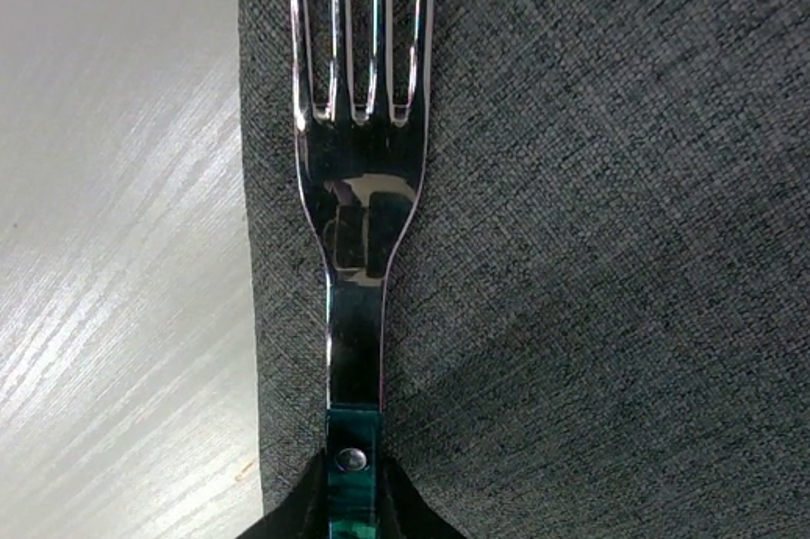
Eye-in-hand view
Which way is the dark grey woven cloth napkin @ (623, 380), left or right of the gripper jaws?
Right
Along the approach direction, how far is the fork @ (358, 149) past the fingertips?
22 millimetres
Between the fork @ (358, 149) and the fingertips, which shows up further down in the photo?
The fingertips
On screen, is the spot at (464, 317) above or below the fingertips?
Above
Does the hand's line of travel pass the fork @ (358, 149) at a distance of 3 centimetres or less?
Nope
